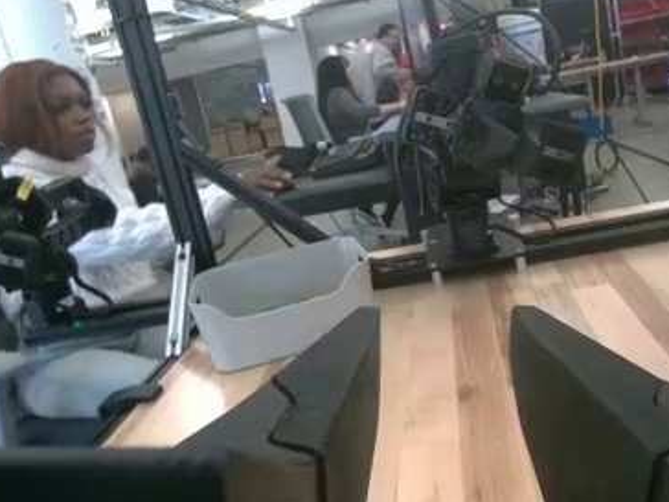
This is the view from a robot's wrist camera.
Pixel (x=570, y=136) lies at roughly 23 in from the camera.
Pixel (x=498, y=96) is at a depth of 23 in.
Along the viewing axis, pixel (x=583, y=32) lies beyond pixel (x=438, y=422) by 145 in.
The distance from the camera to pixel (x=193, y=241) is 31 in.
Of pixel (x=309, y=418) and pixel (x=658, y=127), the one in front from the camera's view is pixel (x=309, y=418).
